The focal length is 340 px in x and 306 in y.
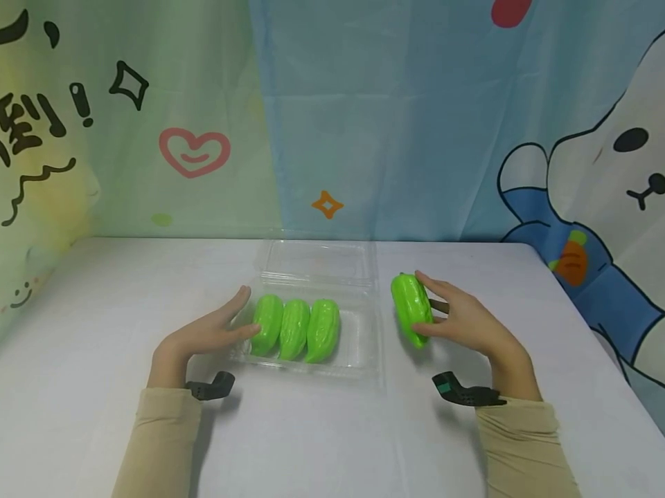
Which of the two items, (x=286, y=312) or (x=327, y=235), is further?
(x=327, y=235)

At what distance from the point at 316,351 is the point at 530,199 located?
54.2cm

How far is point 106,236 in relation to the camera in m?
0.704

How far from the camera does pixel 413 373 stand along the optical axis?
21.62 inches

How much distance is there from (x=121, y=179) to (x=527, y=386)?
727 mm

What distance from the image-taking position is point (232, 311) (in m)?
0.502

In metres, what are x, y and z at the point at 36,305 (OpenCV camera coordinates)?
(-0.546, 0.117, 0.560)

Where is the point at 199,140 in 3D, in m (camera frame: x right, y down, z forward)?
(-0.228, -0.208, 0.562)

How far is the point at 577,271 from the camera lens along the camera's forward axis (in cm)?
73.3

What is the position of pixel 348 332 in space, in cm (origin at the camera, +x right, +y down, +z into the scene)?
(2.5, 15.7, 58.4)

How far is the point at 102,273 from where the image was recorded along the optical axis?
2.058 feet

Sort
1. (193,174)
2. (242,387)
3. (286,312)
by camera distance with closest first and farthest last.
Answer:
(242,387), (286,312), (193,174)

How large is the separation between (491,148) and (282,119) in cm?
35.9

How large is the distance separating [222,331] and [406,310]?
0.270 m

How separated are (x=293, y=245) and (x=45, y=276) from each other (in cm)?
49.9

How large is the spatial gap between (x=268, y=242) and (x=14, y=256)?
46.1 cm

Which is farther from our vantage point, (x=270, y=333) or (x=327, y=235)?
(x=327, y=235)

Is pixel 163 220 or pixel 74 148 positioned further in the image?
pixel 163 220

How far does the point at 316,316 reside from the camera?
55.4cm

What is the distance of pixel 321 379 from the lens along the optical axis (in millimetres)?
528

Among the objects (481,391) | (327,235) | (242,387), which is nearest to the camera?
(481,391)

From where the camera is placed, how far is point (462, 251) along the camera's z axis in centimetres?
72.9

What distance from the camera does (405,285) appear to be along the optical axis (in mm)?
539
